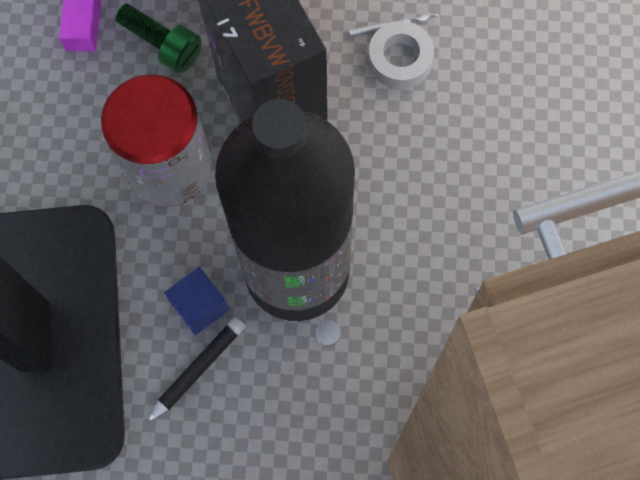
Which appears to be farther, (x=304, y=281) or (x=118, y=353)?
(x=118, y=353)

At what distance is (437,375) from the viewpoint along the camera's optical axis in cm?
45.4

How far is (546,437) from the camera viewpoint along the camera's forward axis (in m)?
0.352

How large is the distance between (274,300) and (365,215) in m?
0.130

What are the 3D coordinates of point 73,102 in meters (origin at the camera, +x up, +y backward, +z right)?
(0.120, -0.953, -0.216)

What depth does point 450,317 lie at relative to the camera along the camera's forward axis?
0.894m

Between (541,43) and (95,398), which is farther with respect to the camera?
(541,43)

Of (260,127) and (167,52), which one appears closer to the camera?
(260,127)

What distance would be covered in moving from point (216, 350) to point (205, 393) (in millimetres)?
36

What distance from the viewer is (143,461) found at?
863 mm

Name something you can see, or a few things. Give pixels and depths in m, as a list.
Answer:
- marker [198, 367]: 0.872 m
- cube [197, 301]: 0.864 m

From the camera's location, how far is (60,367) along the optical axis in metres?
0.876

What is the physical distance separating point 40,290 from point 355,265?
0.853 ft

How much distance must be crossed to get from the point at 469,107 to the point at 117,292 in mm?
340

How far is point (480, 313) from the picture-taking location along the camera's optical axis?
1.192ft

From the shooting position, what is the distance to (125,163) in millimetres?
836

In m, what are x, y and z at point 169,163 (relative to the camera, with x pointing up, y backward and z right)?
(0.058, -0.832, -0.115)

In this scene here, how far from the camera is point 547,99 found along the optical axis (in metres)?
0.949
